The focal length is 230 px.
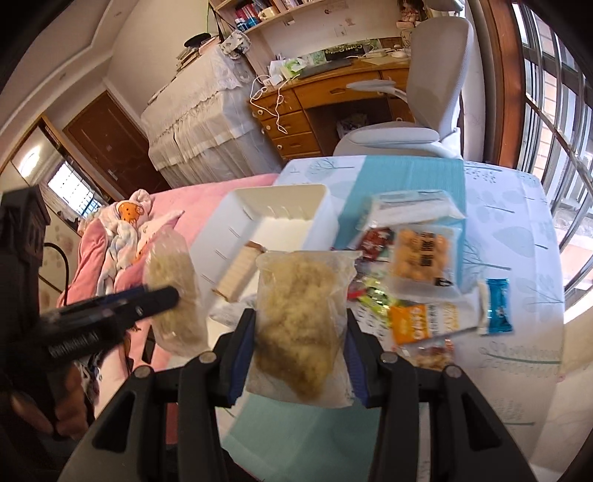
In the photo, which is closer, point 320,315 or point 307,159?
point 320,315

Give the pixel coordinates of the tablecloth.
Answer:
(519, 237)

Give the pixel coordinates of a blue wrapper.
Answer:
[499,308]

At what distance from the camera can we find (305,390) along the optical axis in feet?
0.331

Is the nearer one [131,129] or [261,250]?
[261,250]

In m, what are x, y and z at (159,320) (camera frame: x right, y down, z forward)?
(-0.117, 0.055, 0.161)

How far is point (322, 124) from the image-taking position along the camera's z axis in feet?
4.271

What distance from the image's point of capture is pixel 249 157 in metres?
1.488

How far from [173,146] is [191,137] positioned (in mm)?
332

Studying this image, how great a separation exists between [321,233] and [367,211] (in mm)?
117

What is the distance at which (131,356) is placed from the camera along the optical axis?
66.3cm

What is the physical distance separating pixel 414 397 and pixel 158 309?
6.55 inches

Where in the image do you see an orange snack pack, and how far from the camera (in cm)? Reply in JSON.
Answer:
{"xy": [423, 260], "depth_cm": 24.0}

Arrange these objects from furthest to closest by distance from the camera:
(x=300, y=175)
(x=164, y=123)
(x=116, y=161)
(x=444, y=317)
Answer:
(x=116, y=161)
(x=164, y=123)
(x=300, y=175)
(x=444, y=317)

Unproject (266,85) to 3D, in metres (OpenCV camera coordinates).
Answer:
(-0.206, -1.111, 1.174)

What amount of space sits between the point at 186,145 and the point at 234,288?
1.715 m

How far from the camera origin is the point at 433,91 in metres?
0.492

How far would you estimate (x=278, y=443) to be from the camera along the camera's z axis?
23.1 centimetres

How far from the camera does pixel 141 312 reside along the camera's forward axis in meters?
0.128

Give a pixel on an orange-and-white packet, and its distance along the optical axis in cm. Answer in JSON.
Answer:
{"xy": [426, 323], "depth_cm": 23.1}

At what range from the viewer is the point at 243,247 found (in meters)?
0.452
